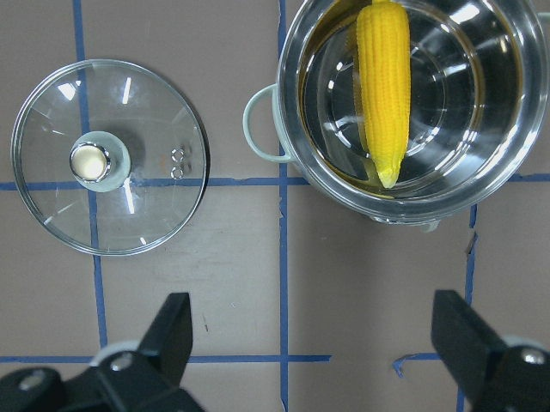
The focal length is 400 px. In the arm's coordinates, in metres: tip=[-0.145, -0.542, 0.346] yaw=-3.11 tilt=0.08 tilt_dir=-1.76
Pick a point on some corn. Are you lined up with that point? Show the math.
Corn: pixel (384, 86)
Spot straight below the gripper: (292, 201)
Error right in the picture ≈ 0.090 m
Error up in the picture ≈ 0.124 m
Picture right, in the arm's axes = (cos(yaw), sin(yaw)) = (cos(-3.11), sin(-3.11)) = (-1.000, -0.032)
Picture up, in the arm's axes = (-sin(yaw), cos(yaw)) = (0.032, -1.000)
Move = error right * picture right + error up * picture up = 0.090 * (-1.000, -0.032) + 0.124 * (0.032, -1.000) = (-0.086, -0.127) m
Target = tip + move = (-0.145, -0.542) + (-0.086, -0.127) = (-0.231, -0.669) m
Length of the move = sqrt((-0.086)^2 + (-0.127)^2) = 0.153 m
Lined up (within 0.02 m)? 0.153 >= 0.02, so no
